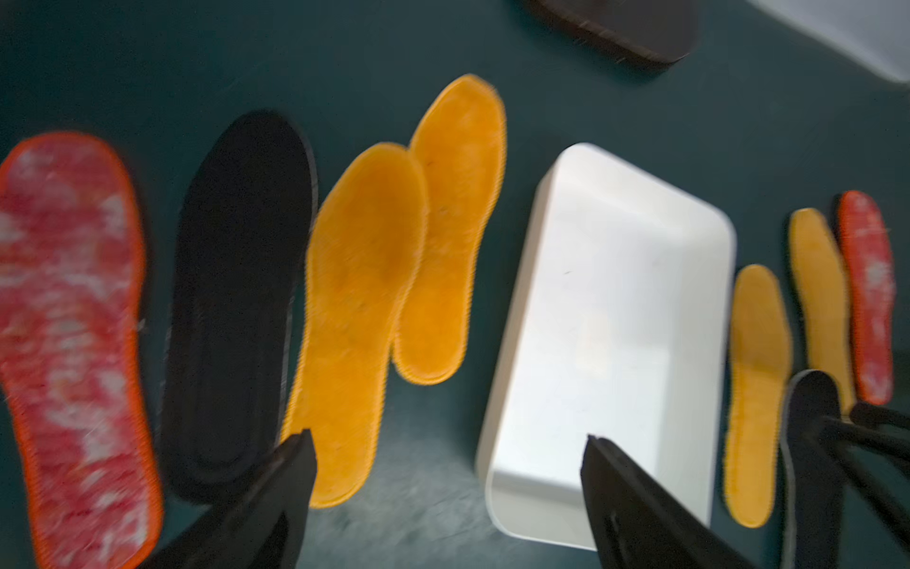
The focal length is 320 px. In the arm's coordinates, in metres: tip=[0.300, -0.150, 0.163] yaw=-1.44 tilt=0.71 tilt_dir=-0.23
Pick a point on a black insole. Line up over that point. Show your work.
Black insole: pixel (248, 212)
Going straight down, the gripper lands at: (394, 388)
Error right in the picture: about -0.103 m
Error up in the picture: about 0.113 m
Picture right, in the arm's axes = (cos(yaw), sin(yaw)) = (cos(-1.44), sin(-1.44)) = (0.130, -0.991)
Picture up, in the arm's axes = (-sin(yaw), cos(yaw)) = (0.991, 0.130)
Move = error right * picture right + error up * picture up = -0.103 * (0.130, -0.991) + 0.113 * (0.991, 0.130) = (0.099, 0.117) m
New position = tip + move = (0.300, -0.150) + (0.099, 0.117) = (0.399, -0.033) m
Length of the move = sqrt(0.099^2 + 0.117^2) = 0.153 m
Already lined up (within 0.02 m)? 0.153 >= 0.02, so no
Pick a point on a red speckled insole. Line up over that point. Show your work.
Red speckled insole: pixel (74, 323)
Going straight down, the gripper lands at: (394, 388)
Error right in the picture: about -0.186 m
Error up in the picture: about 0.043 m
Picture right, in the arm's axes = (cos(yaw), sin(yaw)) = (cos(-1.44), sin(-1.44)) = (0.130, -0.991)
Picture up, in the arm's axes = (-sin(yaw), cos(yaw)) = (0.991, 0.130)
Move = error right * picture right + error up * picture up = -0.186 * (0.130, -0.991) + 0.043 * (0.991, 0.130) = (0.018, 0.190) m
New position = tip + move = (0.300, -0.150) + (0.018, 0.190) = (0.318, 0.040) m
Length of the move = sqrt(0.018^2 + 0.190^2) = 0.191 m
Already lined up (within 0.02 m)? 0.191 >= 0.02, so no
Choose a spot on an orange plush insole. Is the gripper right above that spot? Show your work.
Orange plush insole: pixel (459, 135)
Going straight down, the gripper lands at: (394, 388)
Error right in the picture: about 0.048 m
Error up in the picture: about 0.190 m
Picture right, in the arm's axes = (cos(yaw), sin(yaw)) = (cos(-1.44), sin(-1.44)) = (0.130, -0.991)
Picture up, in the arm's axes = (-sin(yaw), cos(yaw)) = (0.991, 0.130)
Move = error right * picture right + error up * picture up = 0.048 * (0.130, -0.991) + 0.190 * (0.991, 0.130) = (0.195, -0.023) m
New position = tip + move = (0.300, -0.150) + (0.195, -0.023) = (0.495, -0.173) m
Length of the move = sqrt(0.195^2 + (-0.023)^2) = 0.196 m
Lined up (within 0.02 m)? 0.196 >= 0.02, so no
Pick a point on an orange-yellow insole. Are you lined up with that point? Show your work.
Orange-yellow insole: pixel (759, 328)
Going straight down, the gripper lands at: (394, 388)
Error right in the picture: about 0.382 m
Error up in the picture: about 0.041 m
Picture right, in the arm's axes = (cos(yaw), sin(yaw)) = (cos(-1.44), sin(-1.44)) = (0.130, -0.991)
Picture up, in the arm's axes = (-sin(yaw), cos(yaw)) = (0.991, 0.130)
Move = error right * picture right + error up * picture up = 0.382 * (0.130, -0.991) + 0.041 * (0.991, 0.130) = (0.090, -0.373) m
New position = tip + move = (0.300, -0.150) + (0.090, -0.373) = (0.390, -0.523) m
Length of the move = sqrt(0.090^2 + (-0.373)^2) = 0.384 m
Lined up (within 0.02 m)? 0.384 >= 0.02, so no
